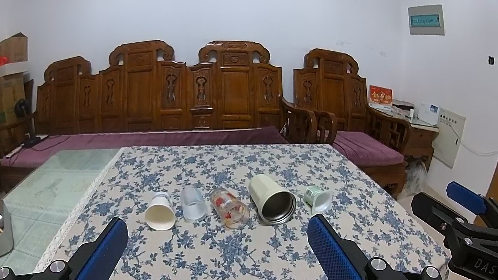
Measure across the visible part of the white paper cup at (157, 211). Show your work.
Actual size ≈ 6.7 cm
Edge pixels: (144, 211), (174, 211)
Size in pixels = 174 - 144 = 30 px
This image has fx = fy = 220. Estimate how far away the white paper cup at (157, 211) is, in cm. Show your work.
Distance from the camera = focal length × actual size / size in pixels = 220 × 6.7 / 30 = 49.1 cm
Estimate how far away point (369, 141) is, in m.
1.348
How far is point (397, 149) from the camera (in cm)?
122.0
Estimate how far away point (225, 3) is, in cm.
140.4
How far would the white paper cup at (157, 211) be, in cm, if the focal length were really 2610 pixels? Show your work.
Distance from the camera = focal length × actual size / size in pixels = 2610 × 6.7 / 30 = 582.9 cm
